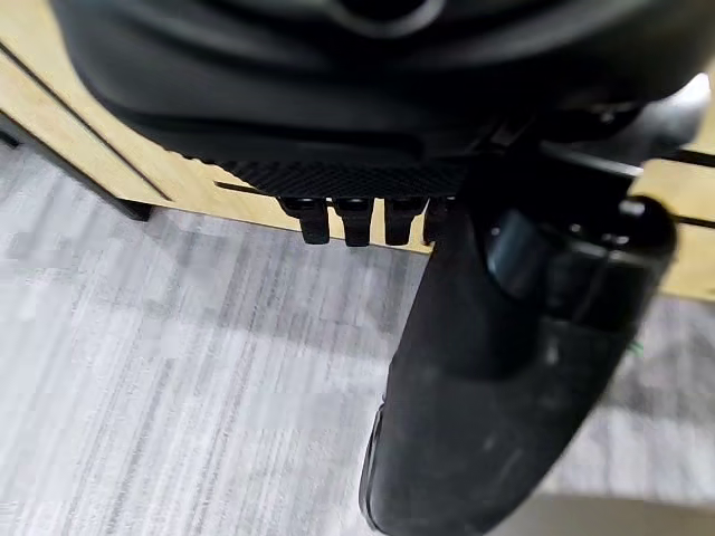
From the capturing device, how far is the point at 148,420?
2.062ft

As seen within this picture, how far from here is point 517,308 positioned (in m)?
0.048

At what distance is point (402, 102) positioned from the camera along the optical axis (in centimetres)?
4.5

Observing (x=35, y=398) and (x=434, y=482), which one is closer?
(x=434, y=482)

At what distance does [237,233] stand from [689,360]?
2.971 feet

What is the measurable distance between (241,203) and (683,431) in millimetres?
858

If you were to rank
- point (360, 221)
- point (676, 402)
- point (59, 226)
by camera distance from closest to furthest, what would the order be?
1. point (360, 221)
2. point (676, 402)
3. point (59, 226)

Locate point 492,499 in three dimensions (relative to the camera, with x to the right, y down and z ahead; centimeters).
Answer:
(2.3, 4.3, 6.7)

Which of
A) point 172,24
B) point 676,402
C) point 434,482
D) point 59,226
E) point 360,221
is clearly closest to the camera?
point 172,24

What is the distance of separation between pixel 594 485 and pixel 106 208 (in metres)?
1.117

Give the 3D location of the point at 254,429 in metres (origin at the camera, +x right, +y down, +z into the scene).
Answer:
(-0.219, 0.268, 0.610)

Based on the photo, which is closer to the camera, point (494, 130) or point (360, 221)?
point (494, 130)

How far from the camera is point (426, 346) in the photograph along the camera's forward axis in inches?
2.49

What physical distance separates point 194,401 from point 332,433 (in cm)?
26.8

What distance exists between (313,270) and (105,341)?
44.4 centimetres

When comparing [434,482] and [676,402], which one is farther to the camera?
[676,402]

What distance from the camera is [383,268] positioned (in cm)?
68.8

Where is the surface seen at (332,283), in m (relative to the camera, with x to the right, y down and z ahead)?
(-0.088, 0.005, 0.688)

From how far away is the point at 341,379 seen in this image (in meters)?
0.627

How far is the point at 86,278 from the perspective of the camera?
732mm

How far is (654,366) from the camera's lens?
0.601 meters

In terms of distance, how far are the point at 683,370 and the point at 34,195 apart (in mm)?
1418

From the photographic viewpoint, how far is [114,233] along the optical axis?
2.493 feet
